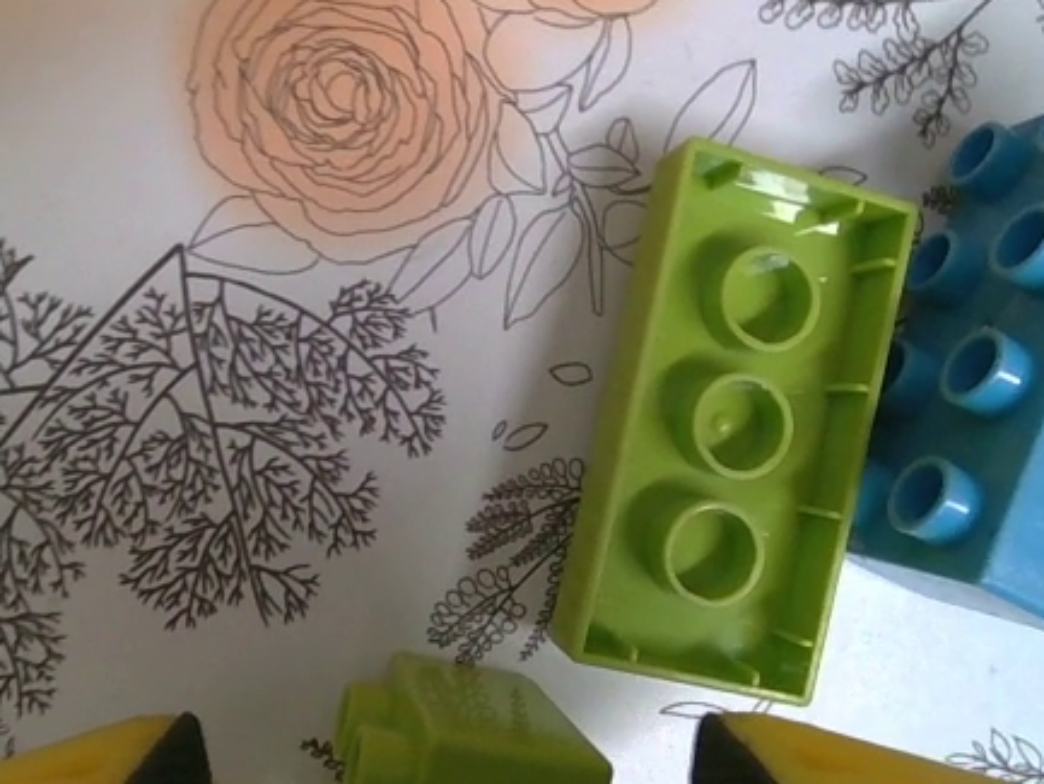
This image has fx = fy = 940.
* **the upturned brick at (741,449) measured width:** 32 mm
